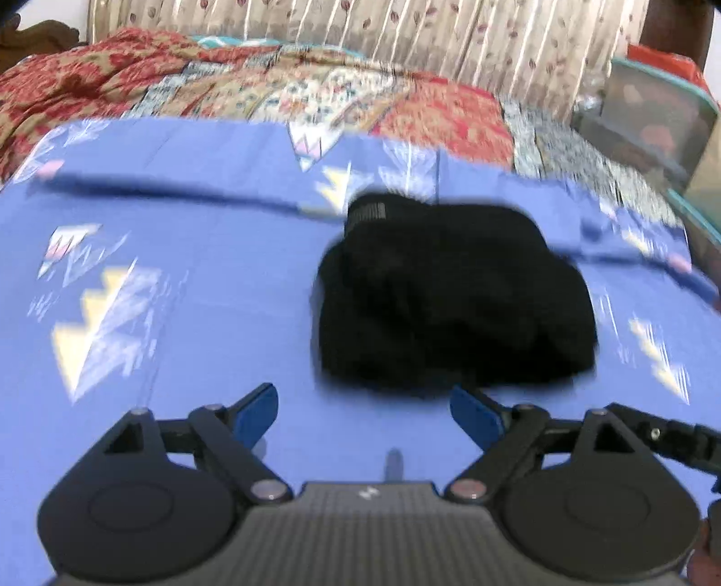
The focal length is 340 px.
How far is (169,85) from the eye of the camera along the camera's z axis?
0.450 meters

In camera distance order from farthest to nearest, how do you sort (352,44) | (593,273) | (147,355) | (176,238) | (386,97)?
(352,44) → (386,97) → (593,273) → (176,238) → (147,355)

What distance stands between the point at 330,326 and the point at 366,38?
1090 mm

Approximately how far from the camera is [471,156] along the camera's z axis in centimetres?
45.2

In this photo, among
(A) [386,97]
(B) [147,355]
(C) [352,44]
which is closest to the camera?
(B) [147,355]

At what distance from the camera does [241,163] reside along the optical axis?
38.1 centimetres

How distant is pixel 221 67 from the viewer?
1.693 ft

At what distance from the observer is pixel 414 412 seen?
0.696 ft

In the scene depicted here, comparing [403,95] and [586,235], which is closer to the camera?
[586,235]

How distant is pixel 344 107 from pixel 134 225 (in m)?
0.327

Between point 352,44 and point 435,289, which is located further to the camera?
point 352,44

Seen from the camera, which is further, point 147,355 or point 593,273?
point 593,273

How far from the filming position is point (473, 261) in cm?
22.2

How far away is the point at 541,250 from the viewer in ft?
0.792

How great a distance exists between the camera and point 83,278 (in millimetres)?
231

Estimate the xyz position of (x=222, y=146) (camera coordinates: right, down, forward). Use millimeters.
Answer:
(-182, -195, 389)

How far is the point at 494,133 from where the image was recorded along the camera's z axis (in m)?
0.514

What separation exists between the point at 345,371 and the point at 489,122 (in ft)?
1.918

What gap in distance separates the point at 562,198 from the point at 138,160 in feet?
2.008

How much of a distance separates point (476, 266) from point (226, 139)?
1.198 feet

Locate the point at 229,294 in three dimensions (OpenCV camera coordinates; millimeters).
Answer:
(-106, 1, 260)

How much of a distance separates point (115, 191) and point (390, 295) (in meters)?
0.393

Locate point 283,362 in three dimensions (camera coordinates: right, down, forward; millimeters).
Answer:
(-53, 47, 223)
